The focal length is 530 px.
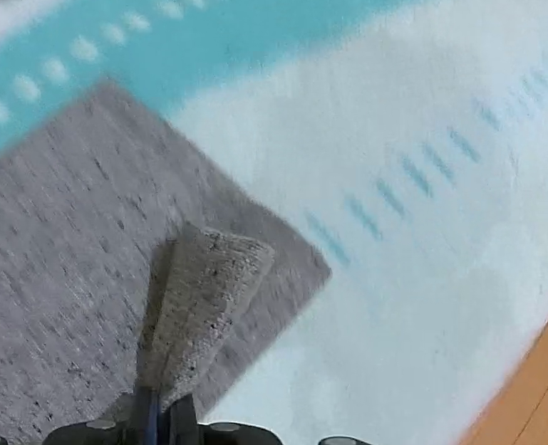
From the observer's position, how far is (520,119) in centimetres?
26.5

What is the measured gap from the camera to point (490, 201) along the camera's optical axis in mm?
235

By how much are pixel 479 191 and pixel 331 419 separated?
0.13m

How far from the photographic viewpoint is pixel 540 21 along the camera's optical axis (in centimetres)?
31.4

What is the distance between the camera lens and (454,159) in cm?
24.2

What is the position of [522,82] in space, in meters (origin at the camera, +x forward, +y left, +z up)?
(0.279, -0.147, 0.082)

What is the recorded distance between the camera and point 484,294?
0.21 meters

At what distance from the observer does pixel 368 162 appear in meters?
0.23

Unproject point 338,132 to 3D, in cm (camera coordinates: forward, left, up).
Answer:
(23.5, -3.0, 4.0)

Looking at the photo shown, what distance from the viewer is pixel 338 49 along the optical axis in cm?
25.9

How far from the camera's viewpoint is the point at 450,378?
0.622 feet

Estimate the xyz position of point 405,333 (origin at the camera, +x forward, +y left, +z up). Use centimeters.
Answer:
(19.5, -5.1, -4.0)

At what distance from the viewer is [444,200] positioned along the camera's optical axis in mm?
229
